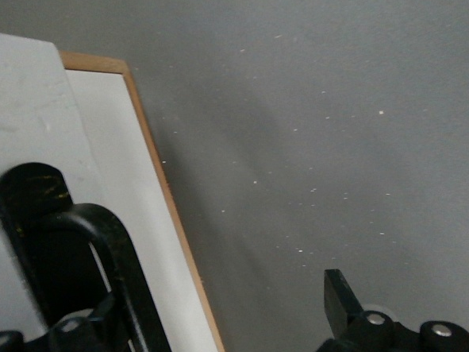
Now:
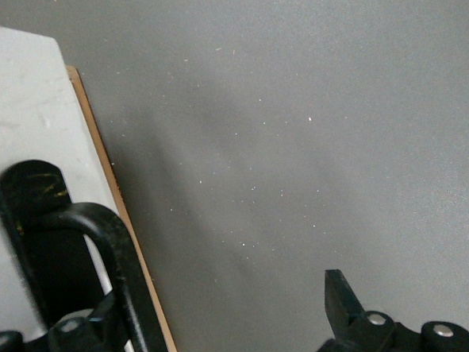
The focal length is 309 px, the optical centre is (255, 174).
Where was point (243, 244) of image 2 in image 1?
[299, 250]
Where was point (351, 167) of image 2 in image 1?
[430, 167]
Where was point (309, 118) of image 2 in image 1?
[380, 112]
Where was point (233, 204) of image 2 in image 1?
[290, 207]
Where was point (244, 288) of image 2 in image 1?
[299, 298]
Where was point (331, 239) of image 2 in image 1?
[401, 249]
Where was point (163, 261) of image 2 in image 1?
[213, 264]
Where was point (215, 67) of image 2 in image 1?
[274, 56]
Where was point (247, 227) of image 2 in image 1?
[305, 232]
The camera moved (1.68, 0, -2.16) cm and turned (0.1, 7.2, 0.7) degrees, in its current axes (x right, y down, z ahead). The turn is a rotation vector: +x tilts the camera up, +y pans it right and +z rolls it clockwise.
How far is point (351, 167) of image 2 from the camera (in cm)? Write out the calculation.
Match in image 1: (430, 167)
Lens distortion: small
Without the rotation = (430, 167) rotated by (-0.1, -7.2, -0.7) degrees = (382, 166)
Shift in x = 382 - 351 = 31 px
Pixels from centre = 382 - 255 = 127 px
Depth = (focal length * move right - pixels from centre * move ahead) / shift = (309 * 1.68 - 127 * (-2.16)) / 31 = (519.12 - (-274.32)) / 31 = 793.44 / 31 = 25.6 cm
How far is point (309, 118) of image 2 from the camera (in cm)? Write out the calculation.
Match in image 1: (380, 112)
Lens distortion: small
Without the rotation = (380, 112) rotated by (-0.1, -7.2, -0.7) degrees = (336, 114)
Shift in x = 336 - 309 = 27 px
Pixels from centre = 336 - 255 = 81 px
Depth = (focal length * move right - pixels from centre * move ahead) / shift = (309 * 1.68 - 81 * (-2.16)) / 27 = (519.12 - (-174.96)) / 27 = 694.08 / 27 = 25.7 cm
